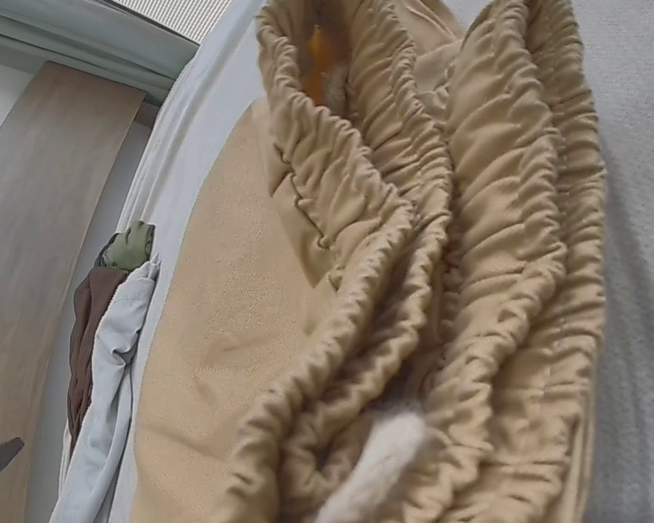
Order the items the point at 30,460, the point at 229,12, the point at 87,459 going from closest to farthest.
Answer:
the point at 87,459
the point at 30,460
the point at 229,12

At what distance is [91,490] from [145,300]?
234mm

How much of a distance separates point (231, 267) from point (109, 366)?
0.351 m

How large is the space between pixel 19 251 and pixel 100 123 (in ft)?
1.696

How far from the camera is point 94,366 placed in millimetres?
426

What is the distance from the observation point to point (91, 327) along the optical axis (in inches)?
19.50

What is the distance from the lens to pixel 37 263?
878 mm

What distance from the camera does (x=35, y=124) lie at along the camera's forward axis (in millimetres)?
1013

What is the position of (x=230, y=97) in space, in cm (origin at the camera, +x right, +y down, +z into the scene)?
(-11.0, -19.1, 42.6)

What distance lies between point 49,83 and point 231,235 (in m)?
1.418

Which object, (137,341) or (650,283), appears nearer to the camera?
(650,283)

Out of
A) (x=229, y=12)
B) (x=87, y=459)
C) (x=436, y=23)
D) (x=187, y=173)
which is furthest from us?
(x=229, y=12)

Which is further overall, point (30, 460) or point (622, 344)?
point (30, 460)

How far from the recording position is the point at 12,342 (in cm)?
76.9

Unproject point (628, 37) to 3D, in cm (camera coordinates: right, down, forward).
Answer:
(8.1, -6.4, 8.1)

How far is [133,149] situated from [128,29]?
39.5 centimetres

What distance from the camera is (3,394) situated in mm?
706

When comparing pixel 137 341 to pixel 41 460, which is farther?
pixel 41 460

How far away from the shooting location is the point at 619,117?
0.261 feet

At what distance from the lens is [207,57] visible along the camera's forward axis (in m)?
0.822

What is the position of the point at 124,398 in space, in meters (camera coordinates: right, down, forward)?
(-0.236, 0.152, 0.389)

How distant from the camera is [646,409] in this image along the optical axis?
0.057m

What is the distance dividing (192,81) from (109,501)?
80.9 centimetres
